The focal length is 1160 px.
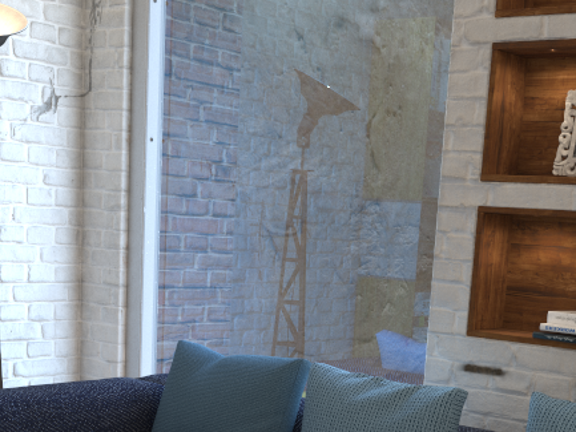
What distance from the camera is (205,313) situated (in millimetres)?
4482

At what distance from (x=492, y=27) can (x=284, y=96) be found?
1036 millimetres

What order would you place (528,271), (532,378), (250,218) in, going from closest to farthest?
(532,378), (528,271), (250,218)

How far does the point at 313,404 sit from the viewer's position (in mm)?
3279

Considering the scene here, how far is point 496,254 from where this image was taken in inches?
137

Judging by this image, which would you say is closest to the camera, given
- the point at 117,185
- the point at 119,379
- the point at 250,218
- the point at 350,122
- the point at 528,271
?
the point at 528,271

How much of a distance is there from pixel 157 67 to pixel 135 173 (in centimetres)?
40

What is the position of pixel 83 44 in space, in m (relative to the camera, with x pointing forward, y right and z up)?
(4.81, -0.79, 0.64)

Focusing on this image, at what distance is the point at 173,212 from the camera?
181 inches

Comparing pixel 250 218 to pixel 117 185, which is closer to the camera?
pixel 250 218

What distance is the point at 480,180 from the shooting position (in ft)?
11.2

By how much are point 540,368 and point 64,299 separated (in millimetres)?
2205

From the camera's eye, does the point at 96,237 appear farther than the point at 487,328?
Yes

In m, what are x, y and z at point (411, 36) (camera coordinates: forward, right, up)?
(3.92, 0.40, 0.55)

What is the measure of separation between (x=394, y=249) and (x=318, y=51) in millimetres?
736

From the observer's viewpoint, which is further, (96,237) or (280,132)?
(96,237)

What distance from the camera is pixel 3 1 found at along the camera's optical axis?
453 centimetres

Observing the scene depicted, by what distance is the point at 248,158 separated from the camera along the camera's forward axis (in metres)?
4.36

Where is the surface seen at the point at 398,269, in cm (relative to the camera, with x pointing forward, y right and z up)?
(391, 37, -17)

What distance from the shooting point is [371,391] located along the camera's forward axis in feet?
10.5

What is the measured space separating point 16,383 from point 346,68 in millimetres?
1758

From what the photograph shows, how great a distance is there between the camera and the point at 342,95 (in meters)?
4.09

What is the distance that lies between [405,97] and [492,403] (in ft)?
3.61
